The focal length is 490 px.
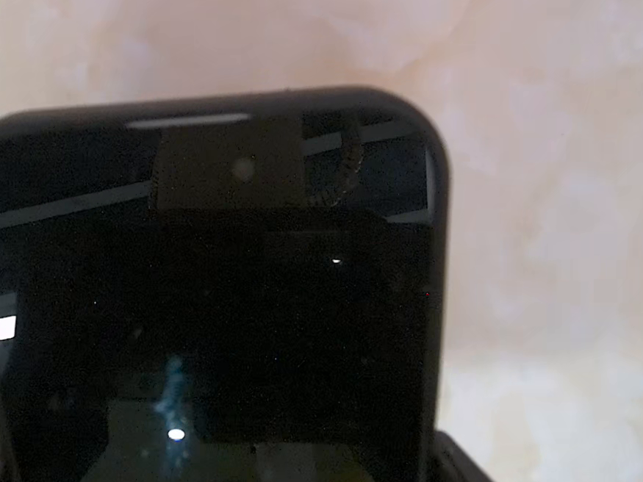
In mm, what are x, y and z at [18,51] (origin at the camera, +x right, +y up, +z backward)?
(-68, 40, -97)

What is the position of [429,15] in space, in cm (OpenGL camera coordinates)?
(2.4, 4.8, -11.6)

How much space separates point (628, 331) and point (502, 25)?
0.073 meters

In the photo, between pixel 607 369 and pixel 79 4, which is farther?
pixel 607 369

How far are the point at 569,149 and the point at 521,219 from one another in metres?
0.019

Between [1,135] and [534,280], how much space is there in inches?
4.61

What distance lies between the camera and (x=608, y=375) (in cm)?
13.7

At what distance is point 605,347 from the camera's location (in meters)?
0.136

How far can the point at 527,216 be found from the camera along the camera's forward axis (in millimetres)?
127

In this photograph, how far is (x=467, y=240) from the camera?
0.125 m

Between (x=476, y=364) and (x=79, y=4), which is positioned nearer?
(x=79, y=4)

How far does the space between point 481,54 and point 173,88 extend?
2.79 inches

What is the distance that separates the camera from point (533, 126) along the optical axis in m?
0.124

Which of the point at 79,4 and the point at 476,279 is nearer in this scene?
the point at 79,4

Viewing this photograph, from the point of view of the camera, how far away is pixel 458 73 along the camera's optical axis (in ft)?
0.390

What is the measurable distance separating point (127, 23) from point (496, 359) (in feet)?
0.370

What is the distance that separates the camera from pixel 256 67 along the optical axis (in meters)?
0.109

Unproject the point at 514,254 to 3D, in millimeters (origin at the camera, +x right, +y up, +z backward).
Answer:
(43, -2, -128)

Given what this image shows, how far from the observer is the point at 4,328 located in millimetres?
65

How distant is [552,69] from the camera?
0.123 m

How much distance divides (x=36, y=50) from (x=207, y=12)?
0.131 ft
